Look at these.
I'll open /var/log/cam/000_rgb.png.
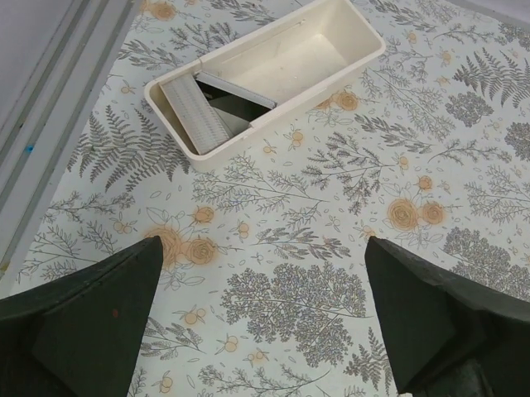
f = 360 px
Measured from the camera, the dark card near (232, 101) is 38 centimeters away.
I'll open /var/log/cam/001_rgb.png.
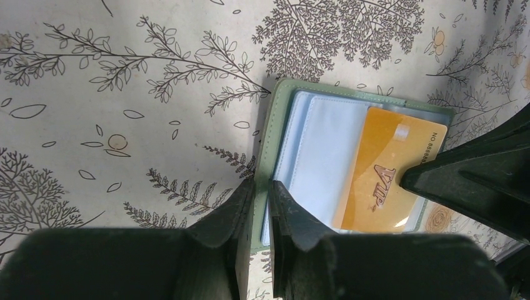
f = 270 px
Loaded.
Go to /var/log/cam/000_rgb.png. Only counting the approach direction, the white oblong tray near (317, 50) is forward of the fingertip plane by 37 centimeters.
